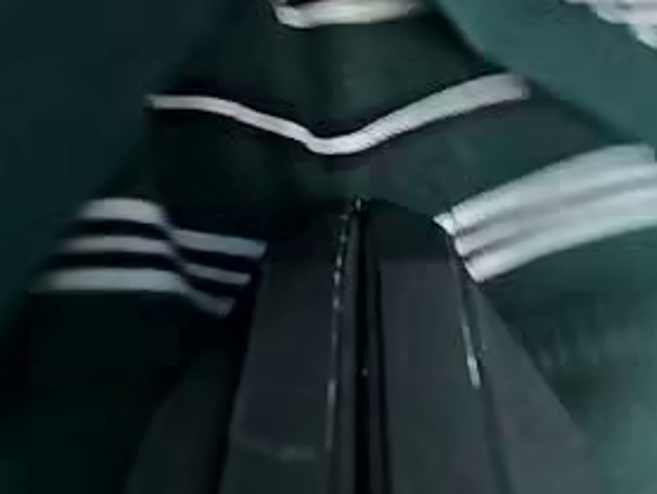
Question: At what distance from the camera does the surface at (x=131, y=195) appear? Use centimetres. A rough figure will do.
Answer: 9 centimetres

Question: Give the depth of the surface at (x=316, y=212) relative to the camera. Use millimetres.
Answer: 96 millimetres

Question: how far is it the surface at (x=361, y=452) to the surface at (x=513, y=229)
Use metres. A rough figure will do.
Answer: 0.05 metres

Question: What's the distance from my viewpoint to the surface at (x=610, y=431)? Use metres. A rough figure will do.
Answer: 0.10 metres

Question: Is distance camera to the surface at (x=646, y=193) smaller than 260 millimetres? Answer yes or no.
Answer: yes

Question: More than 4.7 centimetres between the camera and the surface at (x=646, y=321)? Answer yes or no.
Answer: yes

